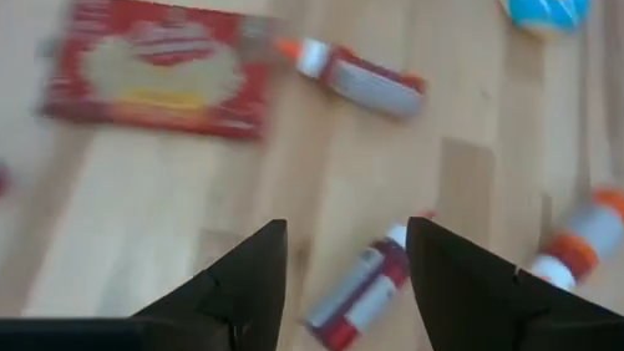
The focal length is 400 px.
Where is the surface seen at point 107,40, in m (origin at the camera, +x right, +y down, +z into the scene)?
(-0.154, -0.102, 0.302)

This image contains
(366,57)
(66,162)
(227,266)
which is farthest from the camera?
(366,57)

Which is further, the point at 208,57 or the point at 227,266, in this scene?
the point at 208,57

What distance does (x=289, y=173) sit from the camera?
30.9 centimetres

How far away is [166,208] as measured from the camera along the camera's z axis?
0.290 meters

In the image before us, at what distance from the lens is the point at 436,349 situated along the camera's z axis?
8.9cm

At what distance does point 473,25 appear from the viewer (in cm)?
36.9

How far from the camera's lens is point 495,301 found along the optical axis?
0.212ft

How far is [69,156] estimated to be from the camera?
0.954 ft

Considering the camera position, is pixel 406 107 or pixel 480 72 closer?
pixel 406 107

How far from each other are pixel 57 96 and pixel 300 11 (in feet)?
0.664

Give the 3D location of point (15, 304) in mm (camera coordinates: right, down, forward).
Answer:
(-192, 84, 262)

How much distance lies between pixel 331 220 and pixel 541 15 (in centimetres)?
26.5

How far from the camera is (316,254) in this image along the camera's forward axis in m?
0.296

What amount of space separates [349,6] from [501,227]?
22.8 centimetres

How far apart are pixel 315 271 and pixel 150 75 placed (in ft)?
0.623

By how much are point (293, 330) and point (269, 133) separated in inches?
5.72

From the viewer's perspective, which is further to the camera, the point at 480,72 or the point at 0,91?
the point at 480,72

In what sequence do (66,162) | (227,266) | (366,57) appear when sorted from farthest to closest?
(366,57) > (66,162) > (227,266)

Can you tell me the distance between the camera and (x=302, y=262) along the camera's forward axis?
293 millimetres

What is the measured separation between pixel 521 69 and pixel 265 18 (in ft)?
0.768

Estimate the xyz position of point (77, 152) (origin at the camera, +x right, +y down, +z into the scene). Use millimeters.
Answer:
(-170, -17, 293)

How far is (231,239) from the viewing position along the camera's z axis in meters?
0.291
